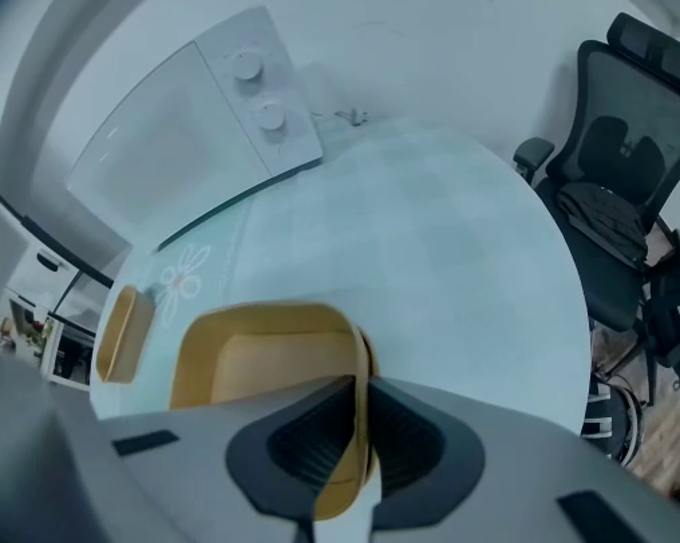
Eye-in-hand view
Comparing the surface at (420,209) and the surface at (308,324), the smaller distance from the camera belongs to the surface at (308,324).
From the lens, the surface at (293,209) is about 0.29m away.
Comparing the surface at (450,341) and the surface at (435,153), the more distant object is the surface at (435,153).
The z-distance from the camera to the surface at (416,289) is 0.17m.
The depth of the surface at (272,365) is 0.15m.
